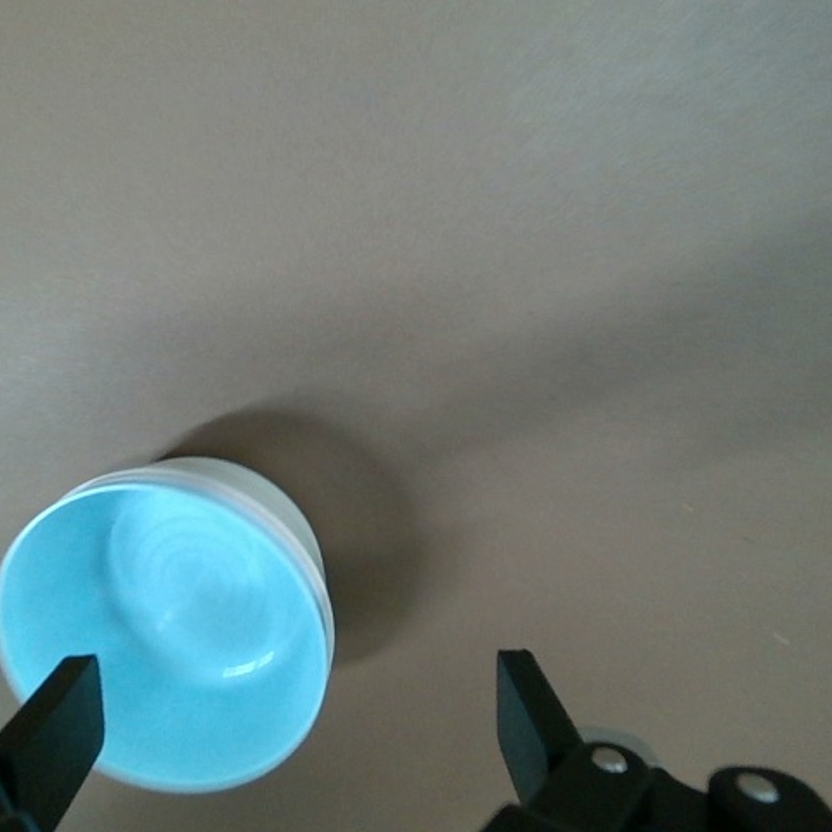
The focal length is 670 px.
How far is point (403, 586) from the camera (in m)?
0.275
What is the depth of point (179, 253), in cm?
24.8
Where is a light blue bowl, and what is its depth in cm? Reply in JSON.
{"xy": [175, 571], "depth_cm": 26.5}
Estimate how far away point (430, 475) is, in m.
0.260
